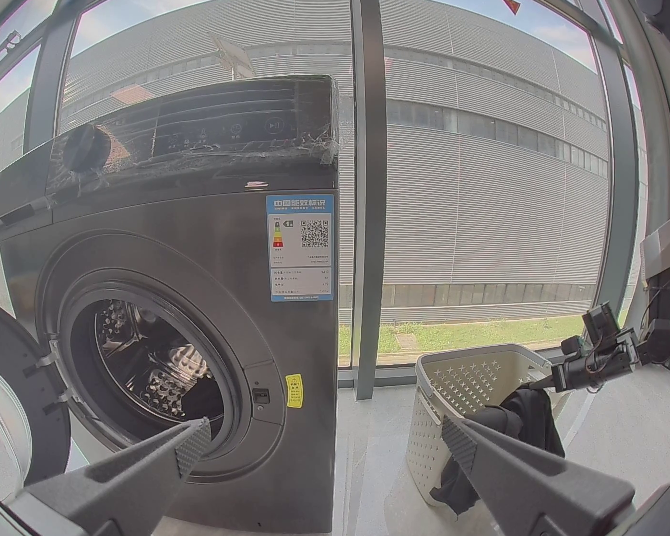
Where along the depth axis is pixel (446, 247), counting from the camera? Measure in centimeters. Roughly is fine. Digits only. 95
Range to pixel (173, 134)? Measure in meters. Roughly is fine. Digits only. 0.21
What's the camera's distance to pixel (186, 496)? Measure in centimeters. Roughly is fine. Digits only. 33
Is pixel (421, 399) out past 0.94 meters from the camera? No.
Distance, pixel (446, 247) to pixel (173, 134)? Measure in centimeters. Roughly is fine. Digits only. 96
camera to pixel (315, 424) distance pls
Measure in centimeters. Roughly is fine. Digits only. 30
